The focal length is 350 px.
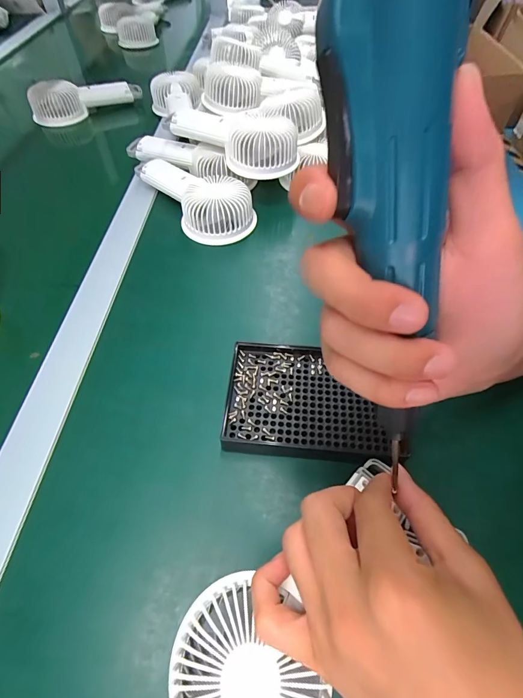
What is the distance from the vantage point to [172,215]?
1.408 feet

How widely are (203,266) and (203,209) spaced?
0.064 m

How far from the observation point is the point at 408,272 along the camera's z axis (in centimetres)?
13.0

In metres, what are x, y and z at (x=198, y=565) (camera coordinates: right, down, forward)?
(-0.042, 0.143, 0.229)

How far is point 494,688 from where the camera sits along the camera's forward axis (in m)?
0.127

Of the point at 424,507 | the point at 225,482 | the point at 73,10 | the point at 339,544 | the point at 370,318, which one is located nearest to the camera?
the point at 370,318

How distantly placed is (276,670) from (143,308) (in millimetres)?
293

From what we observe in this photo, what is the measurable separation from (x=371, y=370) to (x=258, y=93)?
49.6cm

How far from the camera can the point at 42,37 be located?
0.913 metres

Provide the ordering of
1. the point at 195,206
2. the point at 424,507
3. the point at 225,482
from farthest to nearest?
the point at 195,206 > the point at 225,482 > the point at 424,507

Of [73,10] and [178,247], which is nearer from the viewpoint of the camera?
[178,247]

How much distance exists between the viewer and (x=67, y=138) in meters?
0.601

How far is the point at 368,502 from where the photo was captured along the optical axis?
17.3 cm

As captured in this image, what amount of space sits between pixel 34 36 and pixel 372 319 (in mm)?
1286

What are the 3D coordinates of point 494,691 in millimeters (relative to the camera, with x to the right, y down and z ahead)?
(85, 124, 126)

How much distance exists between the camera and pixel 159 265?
37.6 centimetres

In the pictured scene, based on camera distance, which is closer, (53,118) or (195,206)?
(195,206)

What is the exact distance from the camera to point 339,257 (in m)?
0.136

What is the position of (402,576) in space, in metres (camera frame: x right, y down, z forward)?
(0.055, 0.088, 0.134)

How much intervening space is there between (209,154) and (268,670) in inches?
19.42

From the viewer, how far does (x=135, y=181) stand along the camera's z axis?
0.458 metres

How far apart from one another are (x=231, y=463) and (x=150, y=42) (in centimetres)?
96.0

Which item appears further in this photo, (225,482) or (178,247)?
(178,247)
